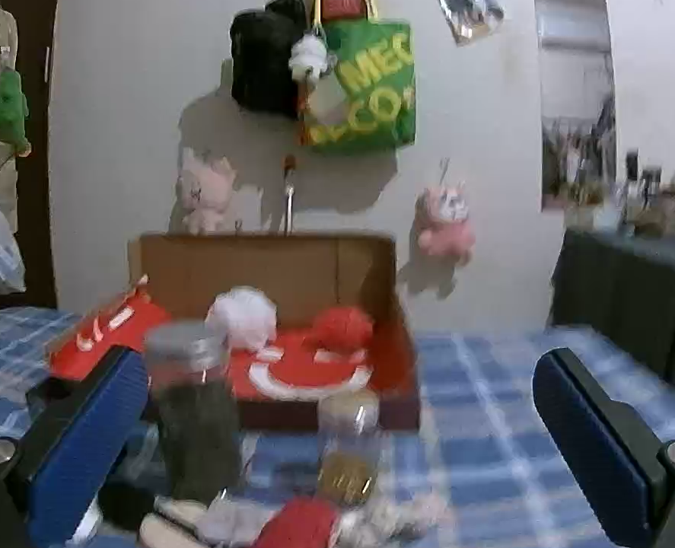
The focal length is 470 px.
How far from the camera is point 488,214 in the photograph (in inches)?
56.47

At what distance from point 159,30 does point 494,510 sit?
64.09 inches

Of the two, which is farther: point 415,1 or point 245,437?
point 415,1

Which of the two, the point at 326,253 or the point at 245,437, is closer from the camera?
the point at 245,437

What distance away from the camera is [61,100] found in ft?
4.720

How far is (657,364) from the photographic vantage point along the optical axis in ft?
2.810

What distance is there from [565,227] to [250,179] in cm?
104.7

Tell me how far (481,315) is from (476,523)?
1.297 m

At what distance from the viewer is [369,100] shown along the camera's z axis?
118.6 centimetres

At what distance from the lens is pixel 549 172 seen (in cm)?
138.9

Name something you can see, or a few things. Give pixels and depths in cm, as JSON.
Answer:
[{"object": "cardboard box", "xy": [266, 264], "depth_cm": 62.7}]

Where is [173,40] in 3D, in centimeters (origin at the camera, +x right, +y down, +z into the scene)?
(-55.9, -77.1, 137.1)

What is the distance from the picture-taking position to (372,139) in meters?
1.245

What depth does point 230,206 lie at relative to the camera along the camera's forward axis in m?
1.483

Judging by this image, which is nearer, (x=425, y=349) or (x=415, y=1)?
(x=425, y=349)

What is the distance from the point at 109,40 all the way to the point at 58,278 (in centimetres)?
91.6

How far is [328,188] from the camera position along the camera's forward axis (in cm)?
145.0

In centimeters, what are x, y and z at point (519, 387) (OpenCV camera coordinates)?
(19.2, 12.4, 46.5)
